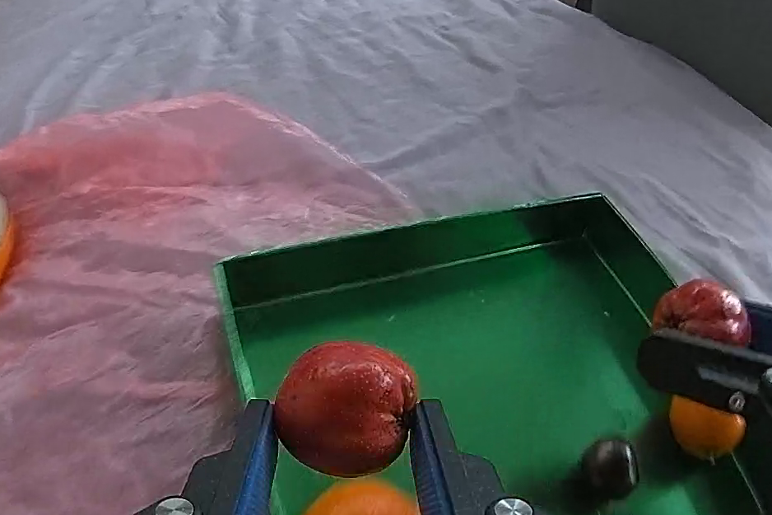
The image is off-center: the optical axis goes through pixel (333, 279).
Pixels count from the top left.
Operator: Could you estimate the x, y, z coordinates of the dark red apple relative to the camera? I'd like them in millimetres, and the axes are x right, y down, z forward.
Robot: (2, 27, 107)
